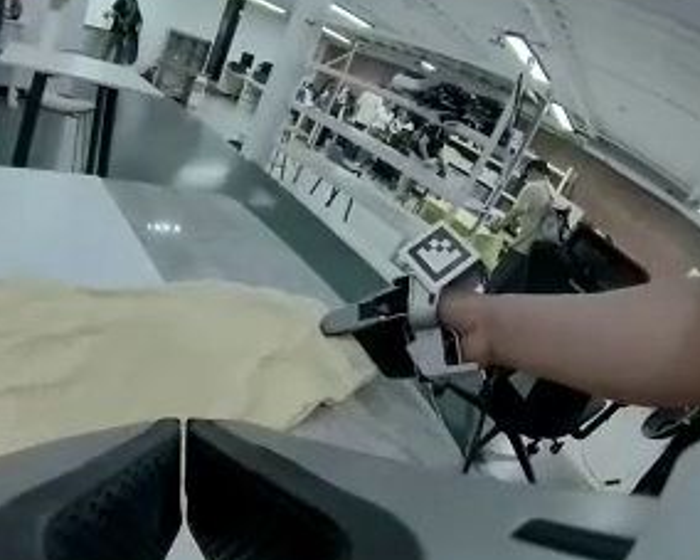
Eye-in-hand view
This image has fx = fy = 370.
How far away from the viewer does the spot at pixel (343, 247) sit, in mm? 3177 mm from the camera.
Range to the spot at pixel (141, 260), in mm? Roughly 430 mm from the viewpoint.
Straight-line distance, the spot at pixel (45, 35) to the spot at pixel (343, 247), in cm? Straight line: 259.4 cm.
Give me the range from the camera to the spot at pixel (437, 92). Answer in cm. 270.1 cm.
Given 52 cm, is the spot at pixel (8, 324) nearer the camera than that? Yep
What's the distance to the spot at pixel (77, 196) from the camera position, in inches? Looks like 17.9 in.
